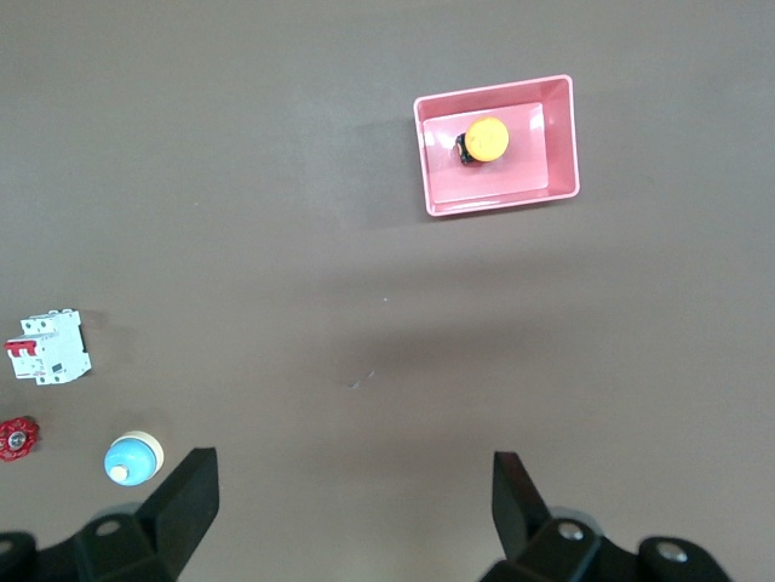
Robot self-check: advance 4 in in gripper direction; still short of the button at [489, 138]? Reply YES or NO. -> YES.
Which way is the bin at [558, 146] from the hand, and how far along each of the hand's axes? No need to be exact. Tell me briefly. -> 7 in right, 7 in up and 13 in forward, gripper frame.
Should the end effector go left or right so it's aligned with the button at [489, 138]? Tell me briefly. -> Confirmed: right.
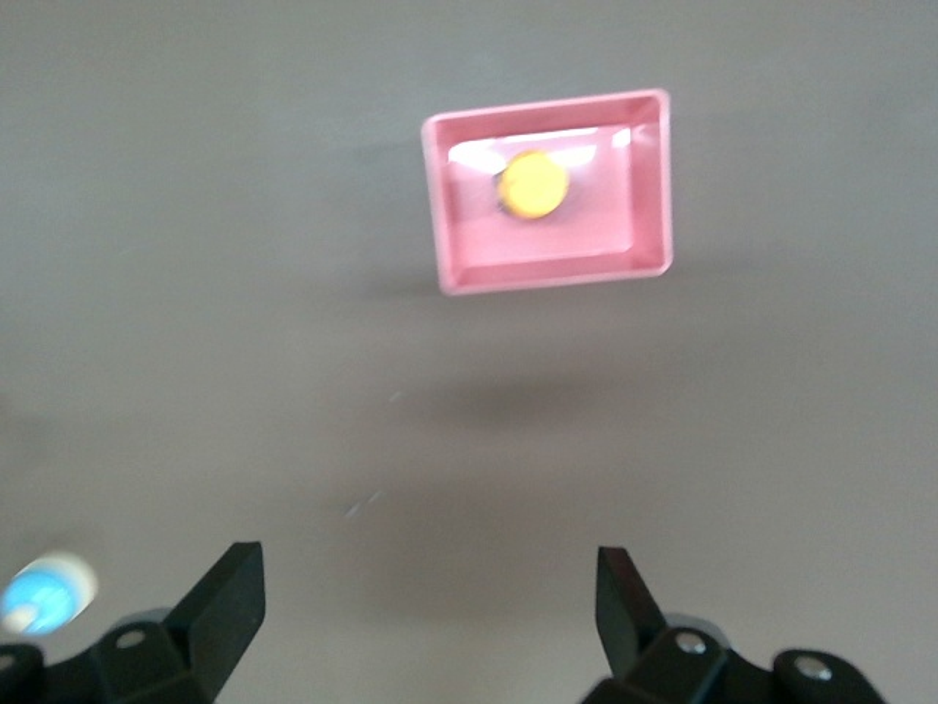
Robot self-check: advance 10 in in gripper direction; still short of the yellow button at [534, 185]? Reply YES or NO. -> NO.
Which way is the pink bin at [455, 263] from the hand, and how far along each of the hand's axes? No need to be exact. Tell me briefly. -> 0 in right, 4 in up and 10 in forward, gripper frame.
Should the end effector go left or right so it's aligned with the yellow button at [534, 185]? Tell me briefly. -> Confirmed: right.
